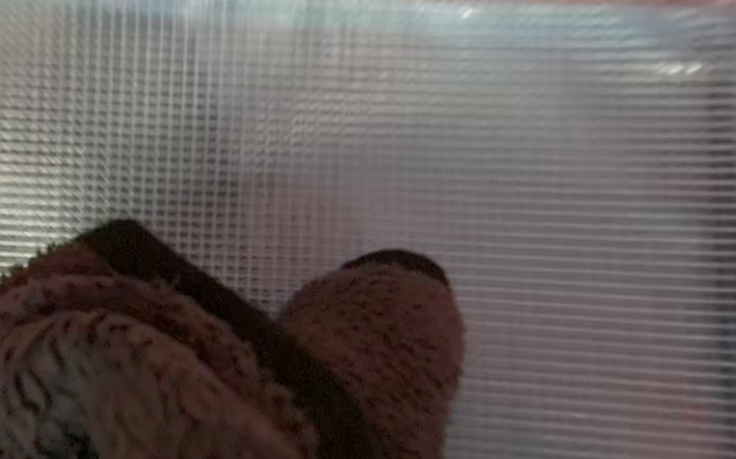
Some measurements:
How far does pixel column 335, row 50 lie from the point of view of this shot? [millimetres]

195

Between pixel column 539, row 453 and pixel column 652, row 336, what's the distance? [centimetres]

4.1

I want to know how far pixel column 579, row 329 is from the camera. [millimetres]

187

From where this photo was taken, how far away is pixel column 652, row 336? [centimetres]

19.0

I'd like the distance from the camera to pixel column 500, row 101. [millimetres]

199

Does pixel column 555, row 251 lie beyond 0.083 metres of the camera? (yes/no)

Yes

